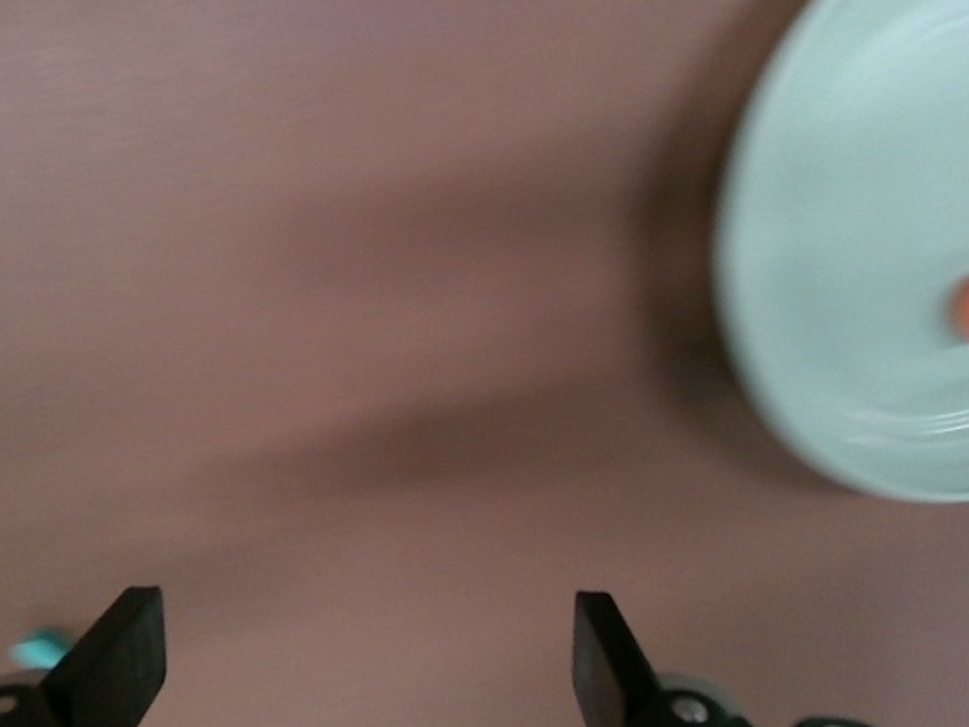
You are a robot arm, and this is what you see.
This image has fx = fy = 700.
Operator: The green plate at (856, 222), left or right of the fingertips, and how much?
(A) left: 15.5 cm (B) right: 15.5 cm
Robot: (B)
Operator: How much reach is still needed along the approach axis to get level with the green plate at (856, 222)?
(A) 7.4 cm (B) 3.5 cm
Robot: (A)
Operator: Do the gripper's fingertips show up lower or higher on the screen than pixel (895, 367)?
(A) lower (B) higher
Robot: (A)
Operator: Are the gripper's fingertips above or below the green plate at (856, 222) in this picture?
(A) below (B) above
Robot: (A)
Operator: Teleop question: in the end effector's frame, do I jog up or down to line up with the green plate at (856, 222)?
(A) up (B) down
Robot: (A)
